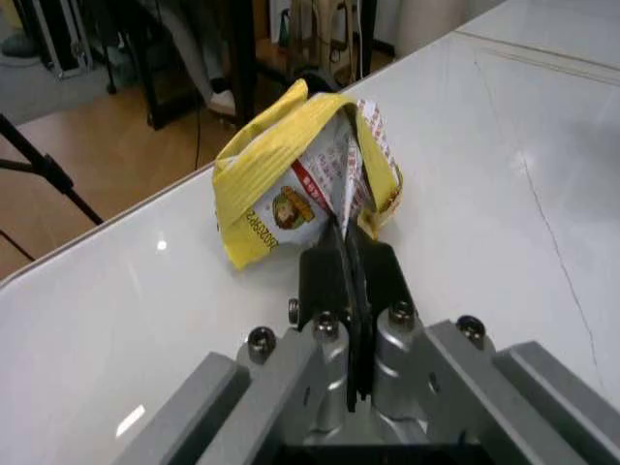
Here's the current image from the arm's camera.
In terms of distance from the camera, does the point at <351, 33> exceed the yellow wrapper at <291, 185>? Reply YES or NO.
YES
In terms of distance from the camera, does the point at <54, 41> exceed the point at <142, 161>? Reply YES or NO.
YES
In terms of distance from the camera, does the point at <240, 261> exceed the point at <105, 168>? Reply YES or NO.
NO
In terms of distance from the camera, does the point at <206, 299> exceed the point at <421, 107>? Reply YES or NO.
NO
